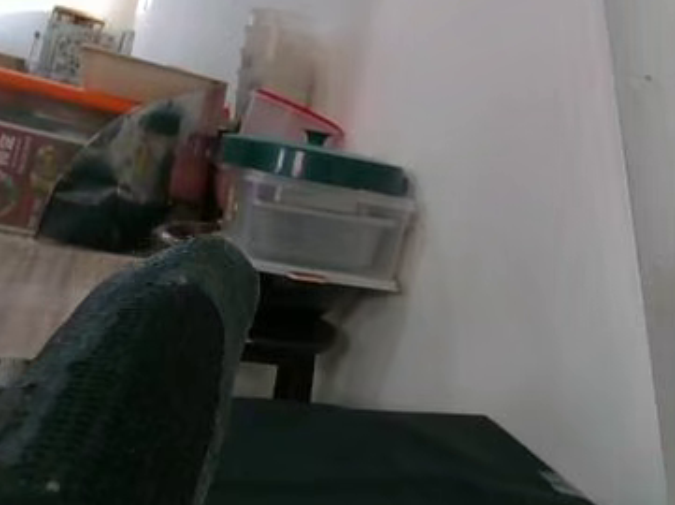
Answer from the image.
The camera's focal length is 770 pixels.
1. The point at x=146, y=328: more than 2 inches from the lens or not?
yes
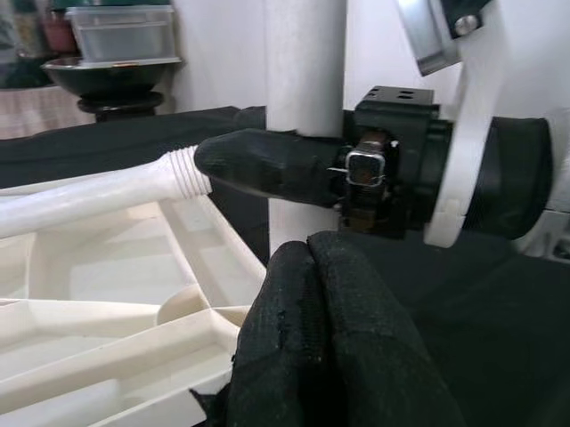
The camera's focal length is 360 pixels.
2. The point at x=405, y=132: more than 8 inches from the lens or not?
no
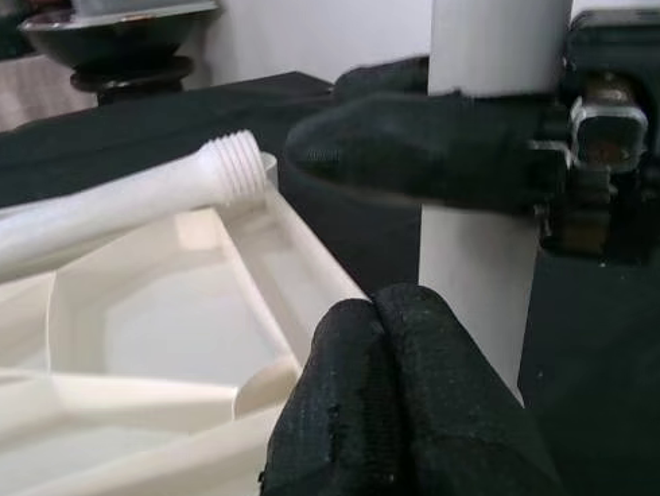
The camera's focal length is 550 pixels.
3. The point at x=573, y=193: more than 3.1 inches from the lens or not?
yes
